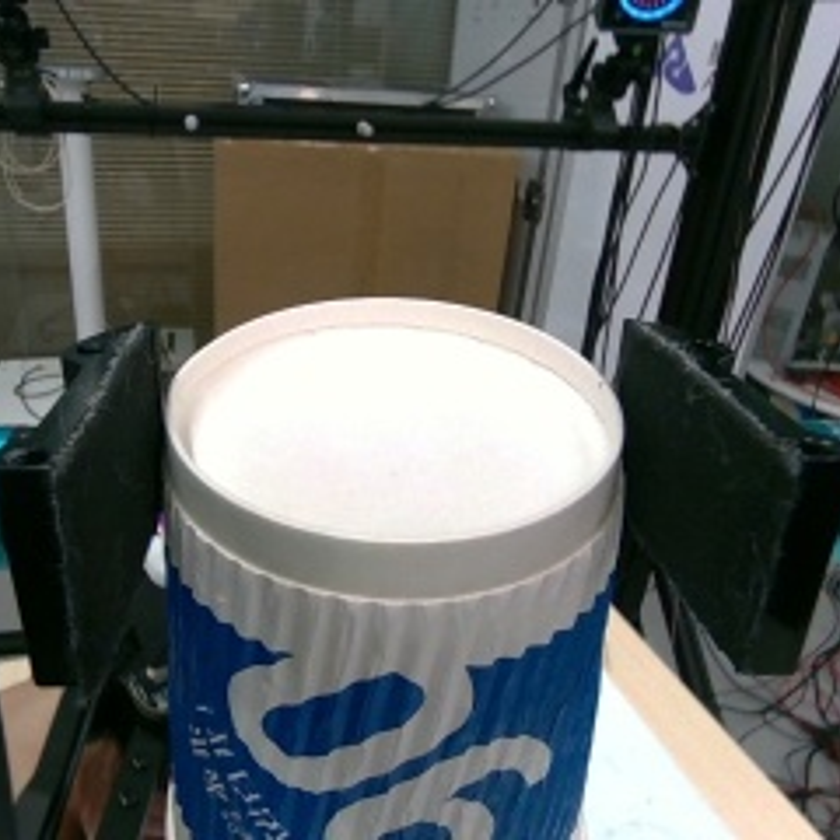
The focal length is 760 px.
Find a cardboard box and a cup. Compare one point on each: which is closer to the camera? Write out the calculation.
Cardboard box: at (348, 218), depth ~ 178.5 cm
Cup: at (397, 428), depth ~ 9.6 cm
Compare the depths: 9.6 < 178.5
Closer to the camera: cup
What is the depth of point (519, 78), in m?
2.023
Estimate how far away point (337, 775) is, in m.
0.087
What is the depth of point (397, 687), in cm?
8.2
